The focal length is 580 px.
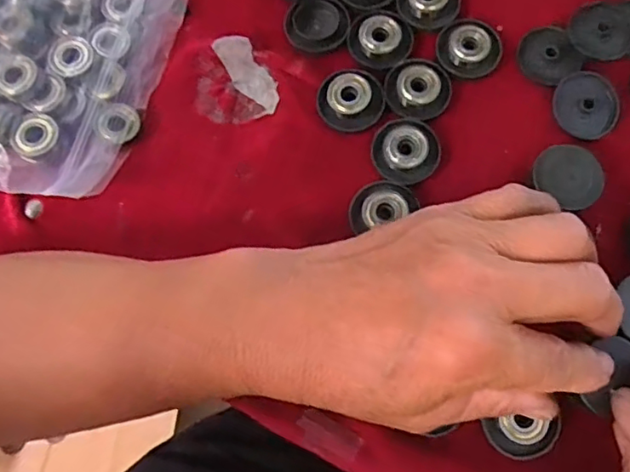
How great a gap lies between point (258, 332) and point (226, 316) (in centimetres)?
1.3

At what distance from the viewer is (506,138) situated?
0.281 metres

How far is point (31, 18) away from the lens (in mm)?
299

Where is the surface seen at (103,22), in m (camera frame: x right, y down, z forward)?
(-0.105, -0.108, 0.305)

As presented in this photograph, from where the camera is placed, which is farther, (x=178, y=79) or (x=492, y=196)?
(x=178, y=79)

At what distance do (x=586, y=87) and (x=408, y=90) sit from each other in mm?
90

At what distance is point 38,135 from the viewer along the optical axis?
0.952 ft

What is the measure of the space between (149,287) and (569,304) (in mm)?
152

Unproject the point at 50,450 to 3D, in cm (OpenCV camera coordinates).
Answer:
(-39.2, 32.3, 94.1)

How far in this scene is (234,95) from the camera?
300 mm

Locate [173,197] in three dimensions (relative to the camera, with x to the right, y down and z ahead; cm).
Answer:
(-6.6, -1.9, 28.6)

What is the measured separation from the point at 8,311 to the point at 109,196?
0.073 meters

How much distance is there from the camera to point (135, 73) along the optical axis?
30.1 cm

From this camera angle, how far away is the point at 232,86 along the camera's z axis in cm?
30.1

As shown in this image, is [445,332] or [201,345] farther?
[201,345]

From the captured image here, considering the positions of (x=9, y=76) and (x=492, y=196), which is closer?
(x=492, y=196)

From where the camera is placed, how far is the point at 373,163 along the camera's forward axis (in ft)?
0.914

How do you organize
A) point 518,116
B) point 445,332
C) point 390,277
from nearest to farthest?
point 445,332
point 390,277
point 518,116

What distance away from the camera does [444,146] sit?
0.280 meters

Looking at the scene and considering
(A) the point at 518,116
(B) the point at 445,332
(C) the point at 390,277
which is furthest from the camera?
(A) the point at 518,116

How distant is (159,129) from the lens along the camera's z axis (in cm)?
29.6

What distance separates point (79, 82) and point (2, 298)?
117 millimetres

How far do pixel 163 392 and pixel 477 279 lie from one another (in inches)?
4.87
